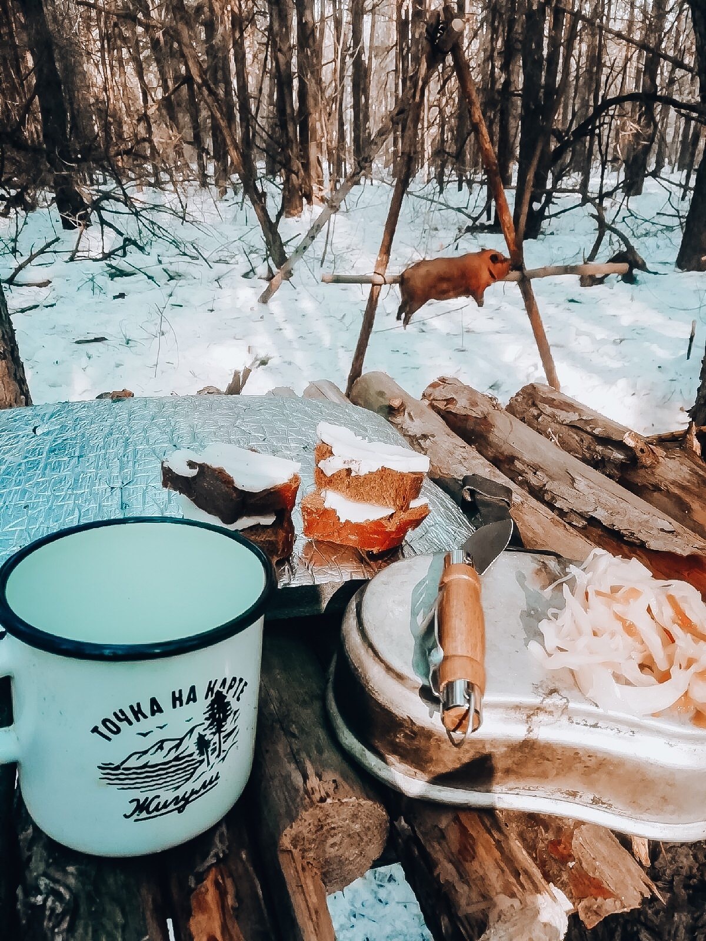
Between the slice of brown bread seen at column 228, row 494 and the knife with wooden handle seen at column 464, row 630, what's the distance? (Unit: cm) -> around 17.5cm
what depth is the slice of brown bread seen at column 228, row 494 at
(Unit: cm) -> around 52.0cm
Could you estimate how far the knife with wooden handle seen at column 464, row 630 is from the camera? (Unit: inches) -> around 16.3in
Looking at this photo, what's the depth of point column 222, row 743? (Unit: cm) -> around 38.9cm
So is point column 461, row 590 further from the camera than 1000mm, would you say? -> nope
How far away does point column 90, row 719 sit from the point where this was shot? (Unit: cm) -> around 36.2cm
